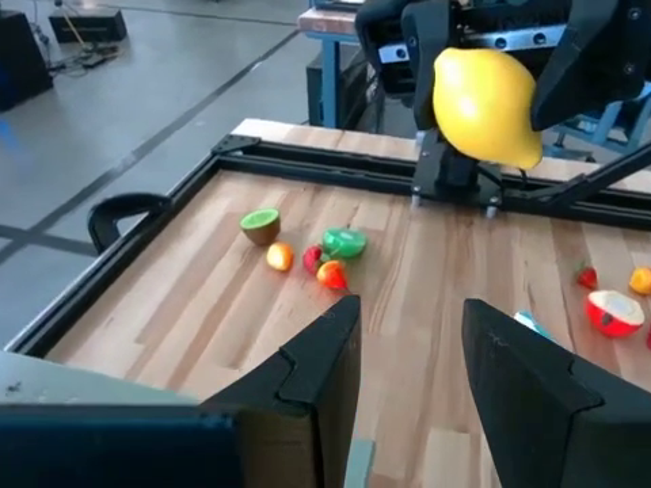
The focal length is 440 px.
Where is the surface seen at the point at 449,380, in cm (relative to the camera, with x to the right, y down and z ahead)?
(11.6, 12.7, 39.8)

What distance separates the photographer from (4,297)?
1743 mm

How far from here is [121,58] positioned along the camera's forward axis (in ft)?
12.78

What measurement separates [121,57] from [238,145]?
3.84 metres

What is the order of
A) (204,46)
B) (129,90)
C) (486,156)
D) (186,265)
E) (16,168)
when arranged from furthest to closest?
(204,46) > (129,90) > (16,168) > (186,265) > (486,156)

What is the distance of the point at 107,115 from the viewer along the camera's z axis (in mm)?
3025

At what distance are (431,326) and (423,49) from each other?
1.000 ft

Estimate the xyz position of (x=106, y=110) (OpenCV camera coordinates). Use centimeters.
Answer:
(-144.8, -89.0, 308.3)

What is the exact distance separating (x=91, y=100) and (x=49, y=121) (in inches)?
13.40

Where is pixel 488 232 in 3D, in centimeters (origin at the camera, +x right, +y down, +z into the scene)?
(21.9, -1.5, 56.8)

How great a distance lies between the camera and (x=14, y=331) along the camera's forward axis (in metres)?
1.60

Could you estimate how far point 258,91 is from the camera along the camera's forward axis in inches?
131.09

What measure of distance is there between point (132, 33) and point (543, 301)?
5030 mm

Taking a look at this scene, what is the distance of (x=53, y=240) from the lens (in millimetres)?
2011

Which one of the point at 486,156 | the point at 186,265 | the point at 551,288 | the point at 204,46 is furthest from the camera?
the point at 204,46

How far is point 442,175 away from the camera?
62.1 cm

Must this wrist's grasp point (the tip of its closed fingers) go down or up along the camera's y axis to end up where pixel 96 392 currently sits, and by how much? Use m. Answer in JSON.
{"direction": "down", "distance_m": 0.055}

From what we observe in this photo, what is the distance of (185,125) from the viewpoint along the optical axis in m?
2.89

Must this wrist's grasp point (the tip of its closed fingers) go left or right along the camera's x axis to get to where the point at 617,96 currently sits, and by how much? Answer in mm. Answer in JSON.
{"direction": "right", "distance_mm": 116}

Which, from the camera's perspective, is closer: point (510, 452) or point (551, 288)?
point (510, 452)

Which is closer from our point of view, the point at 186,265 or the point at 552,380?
the point at 552,380

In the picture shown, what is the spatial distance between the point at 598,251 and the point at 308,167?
1.394ft

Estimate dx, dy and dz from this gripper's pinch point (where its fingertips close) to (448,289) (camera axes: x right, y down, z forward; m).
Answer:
(0.119, 0.032, 0.382)

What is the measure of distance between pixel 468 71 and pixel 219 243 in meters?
0.44

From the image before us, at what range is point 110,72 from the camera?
3.66m

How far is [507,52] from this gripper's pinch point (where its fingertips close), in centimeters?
18.1

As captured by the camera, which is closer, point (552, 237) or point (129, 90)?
point (552, 237)
